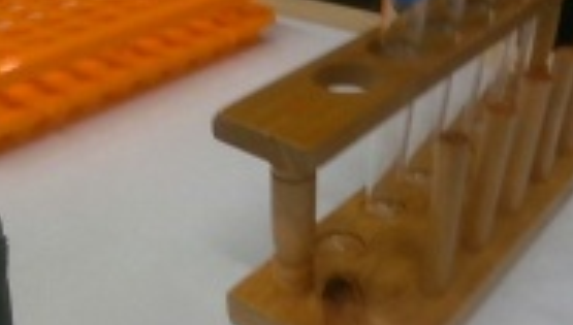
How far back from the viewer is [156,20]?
0.39 m

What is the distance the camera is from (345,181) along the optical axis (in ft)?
1.06

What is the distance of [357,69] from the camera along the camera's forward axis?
0.23 metres

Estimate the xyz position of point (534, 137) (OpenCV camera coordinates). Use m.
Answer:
(0.091, -0.009, 0.251)

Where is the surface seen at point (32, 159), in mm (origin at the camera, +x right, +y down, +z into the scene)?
(-132, -1, 348)

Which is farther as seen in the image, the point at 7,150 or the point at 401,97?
the point at 7,150

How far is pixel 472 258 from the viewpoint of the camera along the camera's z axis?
24.7 centimetres

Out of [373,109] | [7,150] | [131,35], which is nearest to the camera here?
[373,109]

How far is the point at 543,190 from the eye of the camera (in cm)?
28.4

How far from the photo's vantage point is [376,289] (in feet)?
0.77

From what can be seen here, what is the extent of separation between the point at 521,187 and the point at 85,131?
233 mm

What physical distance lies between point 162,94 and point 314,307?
22.5cm

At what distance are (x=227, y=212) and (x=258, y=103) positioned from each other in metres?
0.11

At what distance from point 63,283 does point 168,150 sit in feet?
0.36

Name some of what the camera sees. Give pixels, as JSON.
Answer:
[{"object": "wooden rack", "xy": [435, 162]}]

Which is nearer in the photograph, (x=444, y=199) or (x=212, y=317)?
(x=444, y=199)

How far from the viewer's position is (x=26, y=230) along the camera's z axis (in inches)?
11.59

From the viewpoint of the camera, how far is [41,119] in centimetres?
36.1
